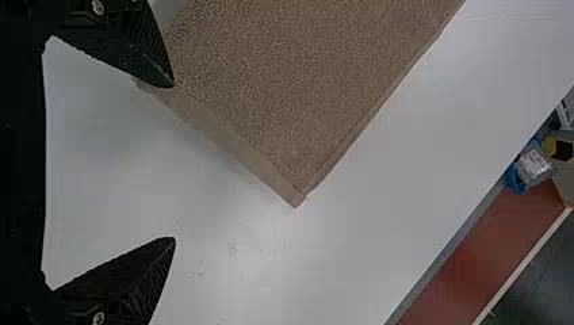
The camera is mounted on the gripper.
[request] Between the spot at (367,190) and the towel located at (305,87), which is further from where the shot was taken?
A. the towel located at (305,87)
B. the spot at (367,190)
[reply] B.
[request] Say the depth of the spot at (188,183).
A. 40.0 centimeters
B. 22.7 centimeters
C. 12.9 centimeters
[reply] B.
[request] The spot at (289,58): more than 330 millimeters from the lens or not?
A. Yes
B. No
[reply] B.
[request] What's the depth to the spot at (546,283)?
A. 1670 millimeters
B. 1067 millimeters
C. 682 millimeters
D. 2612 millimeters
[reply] D.
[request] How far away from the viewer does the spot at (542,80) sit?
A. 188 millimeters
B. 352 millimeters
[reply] B.
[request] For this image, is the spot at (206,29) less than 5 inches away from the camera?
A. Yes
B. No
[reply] B.
